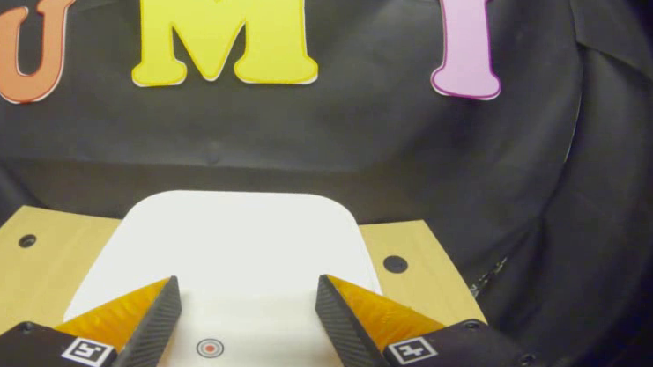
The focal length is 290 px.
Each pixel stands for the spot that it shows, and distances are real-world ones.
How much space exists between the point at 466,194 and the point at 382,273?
1.026 feet

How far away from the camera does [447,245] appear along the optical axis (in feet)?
2.453

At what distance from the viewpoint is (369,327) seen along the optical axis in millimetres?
104

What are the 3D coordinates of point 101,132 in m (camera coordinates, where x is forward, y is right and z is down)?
(0.433, -0.452, -0.116)

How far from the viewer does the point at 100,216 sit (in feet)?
1.780

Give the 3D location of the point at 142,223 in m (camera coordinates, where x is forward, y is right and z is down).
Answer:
(0.211, -0.161, 0.045)

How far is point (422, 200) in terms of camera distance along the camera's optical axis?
660 mm

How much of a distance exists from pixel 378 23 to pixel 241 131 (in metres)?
0.346

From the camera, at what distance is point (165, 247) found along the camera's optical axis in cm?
20.1

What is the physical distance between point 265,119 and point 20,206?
830 mm

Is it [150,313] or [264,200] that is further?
[264,200]

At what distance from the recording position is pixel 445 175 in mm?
620

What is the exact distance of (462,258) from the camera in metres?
0.778

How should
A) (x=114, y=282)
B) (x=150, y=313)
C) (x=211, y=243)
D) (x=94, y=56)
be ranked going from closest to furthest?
(x=150, y=313), (x=114, y=282), (x=211, y=243), (x=94, y=56)

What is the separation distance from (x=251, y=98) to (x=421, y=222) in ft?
1.788

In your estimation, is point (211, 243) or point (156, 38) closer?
point (211, 243)

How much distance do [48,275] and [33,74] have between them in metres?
0.521

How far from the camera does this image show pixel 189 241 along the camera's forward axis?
0.702 ft

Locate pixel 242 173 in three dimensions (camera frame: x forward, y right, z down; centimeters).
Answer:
(53.6, -16.3, -2.1)

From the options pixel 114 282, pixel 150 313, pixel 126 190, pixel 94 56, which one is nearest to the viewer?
pixel 150 313

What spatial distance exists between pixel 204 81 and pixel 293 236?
0.371 meters

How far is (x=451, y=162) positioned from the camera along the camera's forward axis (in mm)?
598

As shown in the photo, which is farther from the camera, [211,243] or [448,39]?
[448,39]
